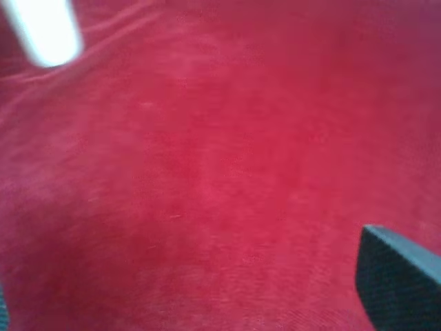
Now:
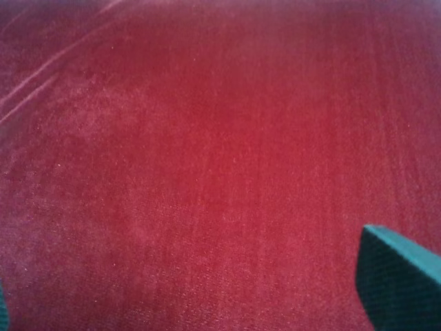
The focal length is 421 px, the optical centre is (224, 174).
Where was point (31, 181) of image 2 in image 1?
[116, 113]
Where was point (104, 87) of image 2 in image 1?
[207, 32]
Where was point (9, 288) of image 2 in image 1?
[76, 213]
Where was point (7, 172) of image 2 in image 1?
[95, 98]
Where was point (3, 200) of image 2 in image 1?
[86, 126]
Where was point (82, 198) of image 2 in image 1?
[159, 142]
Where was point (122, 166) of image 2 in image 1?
[204, 119]
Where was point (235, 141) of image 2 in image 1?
[327, 119]
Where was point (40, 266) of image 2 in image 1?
[108, 199]
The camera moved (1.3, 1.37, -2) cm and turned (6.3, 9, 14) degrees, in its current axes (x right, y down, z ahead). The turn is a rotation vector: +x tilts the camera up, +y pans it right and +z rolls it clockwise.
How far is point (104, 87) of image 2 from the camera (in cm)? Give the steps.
Match in image 1: (207, 32)
Lens distortion: small
Corrected for the turn = (207, 32) rotated by (-6.3, -9, -14) degrees = (113, 95)
Parallax in x = 113 - 104 = 9 px, too small to triangulate
Depth by eye: about 49.8 cm
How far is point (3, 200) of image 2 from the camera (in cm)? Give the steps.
Match in image 1: (86, 126)
Lens distortion: small
Corrected for the turn = (86, 126) rotated by (-6.3, -9, -14) degrees = (7, 216)
Parallax in y = 216 - 200 = 16 px
Pixels from centre = 216 - 174 = 42 px
Depth = (focal length * move down - pixels from centre * move ahead) / parallax = (421 * 1.37 - 42 * (-2)) / 16 = (576.77 - (-84)) / 16 = 660.77 / 16 = 41.3 cm
